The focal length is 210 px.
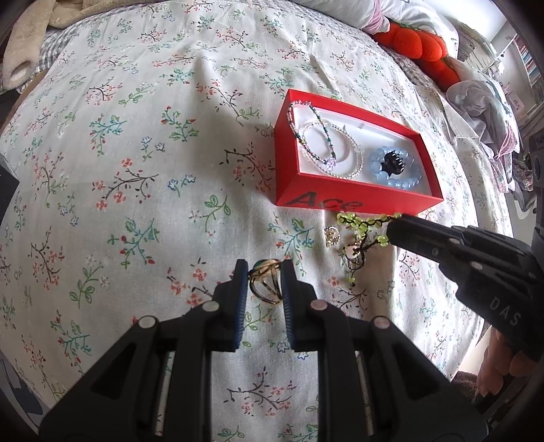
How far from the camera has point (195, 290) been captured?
141 millimetres

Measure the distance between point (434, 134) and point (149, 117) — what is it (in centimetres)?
53.5

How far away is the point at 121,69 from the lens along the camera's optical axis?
18.3 centimetres

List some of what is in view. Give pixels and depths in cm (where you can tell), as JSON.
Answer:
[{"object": "gold ring", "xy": [267, 282]}, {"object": "yellow-green bead bracelet", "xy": [363, 227]}, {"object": "blue bead bracelet", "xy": [390, 181]}, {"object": "orange plush", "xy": [414, 44]}, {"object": "red box", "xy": [340, 201], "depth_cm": 17.0}, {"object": "black hair clip", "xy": [394, 161], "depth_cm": 16.8}]

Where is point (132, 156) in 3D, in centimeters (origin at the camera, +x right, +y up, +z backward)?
(-11.6, 5.2, -15.6)

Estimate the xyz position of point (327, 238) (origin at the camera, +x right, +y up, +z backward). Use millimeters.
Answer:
(59, -22, -183)

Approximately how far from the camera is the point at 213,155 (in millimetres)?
177

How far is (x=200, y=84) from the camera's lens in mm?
197

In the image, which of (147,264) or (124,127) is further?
(124,127)

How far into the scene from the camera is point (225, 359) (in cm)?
12.4

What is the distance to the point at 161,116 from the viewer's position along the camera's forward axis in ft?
0.579

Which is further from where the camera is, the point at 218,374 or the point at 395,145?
the point at 395,145

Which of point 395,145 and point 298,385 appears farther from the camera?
point 395,145

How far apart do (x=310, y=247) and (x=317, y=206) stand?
37 millimetres

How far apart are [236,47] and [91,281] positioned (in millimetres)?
378

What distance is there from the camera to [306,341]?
0.216ft

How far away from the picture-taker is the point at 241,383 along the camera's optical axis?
120 mm

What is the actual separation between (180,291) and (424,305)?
25.4 cm
